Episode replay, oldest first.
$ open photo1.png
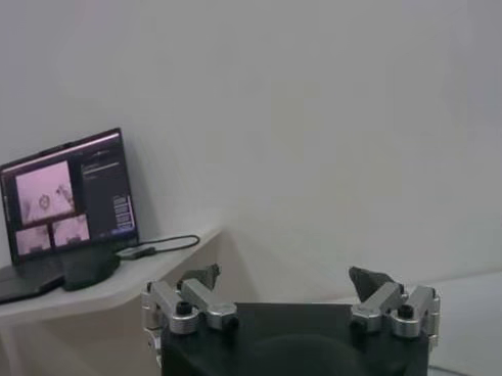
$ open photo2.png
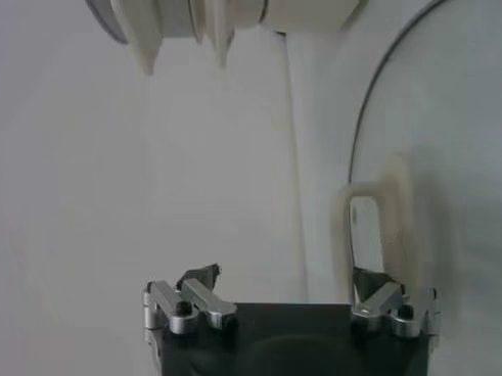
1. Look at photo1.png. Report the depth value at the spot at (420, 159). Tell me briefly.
It's roughly 61.0 cm from the lens.
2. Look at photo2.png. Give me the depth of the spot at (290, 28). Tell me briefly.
31.1 cm from the camera.
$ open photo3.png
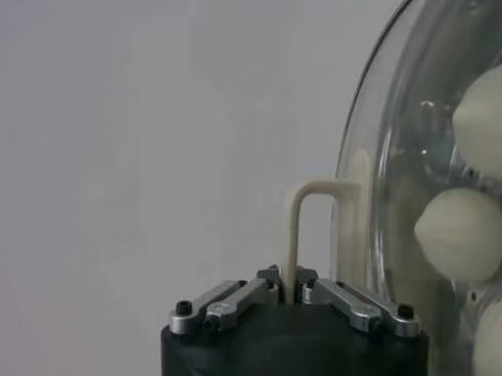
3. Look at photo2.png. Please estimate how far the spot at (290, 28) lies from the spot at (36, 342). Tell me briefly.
That's roughly 59.2 cm.
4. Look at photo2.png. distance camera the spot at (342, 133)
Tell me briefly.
I'd estimate 35.4 cm.
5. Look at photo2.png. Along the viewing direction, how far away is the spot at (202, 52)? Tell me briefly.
Close to 59.3 cm.
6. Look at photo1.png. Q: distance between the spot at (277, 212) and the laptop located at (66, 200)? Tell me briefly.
Straight line: 48.2 cm.
